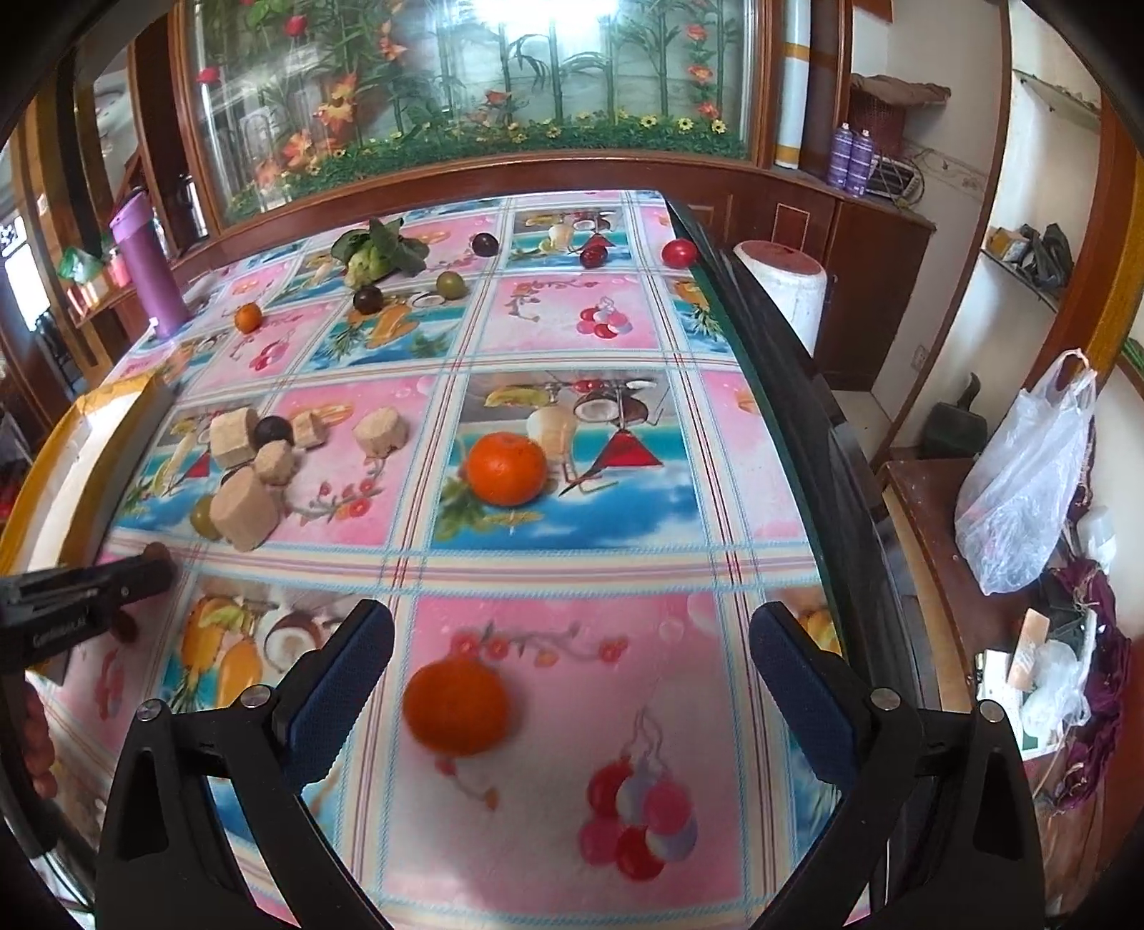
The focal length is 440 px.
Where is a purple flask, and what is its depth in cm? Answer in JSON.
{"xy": [831, 172], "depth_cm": 86.8}
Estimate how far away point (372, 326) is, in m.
0.320
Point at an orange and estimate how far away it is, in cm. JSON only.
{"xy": [506, 466], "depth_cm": 18.4}
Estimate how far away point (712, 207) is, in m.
1.052
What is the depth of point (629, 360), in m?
0.270
